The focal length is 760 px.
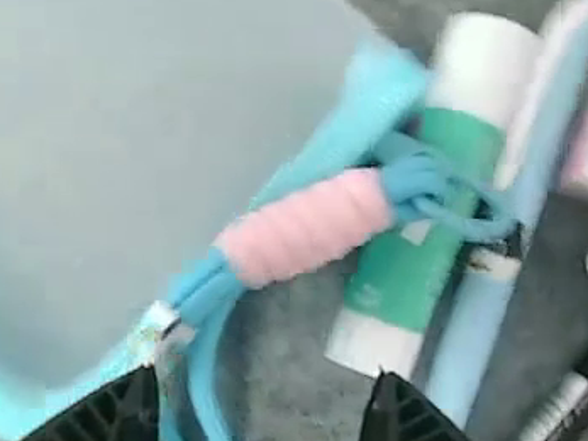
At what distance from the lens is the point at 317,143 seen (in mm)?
176

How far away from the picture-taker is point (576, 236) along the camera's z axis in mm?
186

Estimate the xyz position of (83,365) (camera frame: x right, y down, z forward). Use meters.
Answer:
(-0.054, 0.037, 0.190)

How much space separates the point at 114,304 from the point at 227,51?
71 mm

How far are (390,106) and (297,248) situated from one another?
4.2 centimetres

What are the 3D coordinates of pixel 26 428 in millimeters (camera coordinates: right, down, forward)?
(-68, 53, 186)

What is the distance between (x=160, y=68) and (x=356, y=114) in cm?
5.8

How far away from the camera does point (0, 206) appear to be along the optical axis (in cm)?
19.8

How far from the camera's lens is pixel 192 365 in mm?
177

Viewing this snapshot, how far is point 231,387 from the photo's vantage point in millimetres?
186

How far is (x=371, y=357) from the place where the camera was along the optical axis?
172 millimetres

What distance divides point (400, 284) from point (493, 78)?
0.051 m

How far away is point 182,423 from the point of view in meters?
0.187

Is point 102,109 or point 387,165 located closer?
point 387,165

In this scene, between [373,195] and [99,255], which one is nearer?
[373,195]

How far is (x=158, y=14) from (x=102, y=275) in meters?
0.070

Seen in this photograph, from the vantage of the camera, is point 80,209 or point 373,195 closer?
point 373,195

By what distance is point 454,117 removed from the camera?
178 millimetres

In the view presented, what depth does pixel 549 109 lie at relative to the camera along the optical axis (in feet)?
0.612

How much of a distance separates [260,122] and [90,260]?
5.6cm

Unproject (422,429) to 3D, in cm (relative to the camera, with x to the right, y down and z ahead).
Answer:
(1.9, 3.1, 11.5)
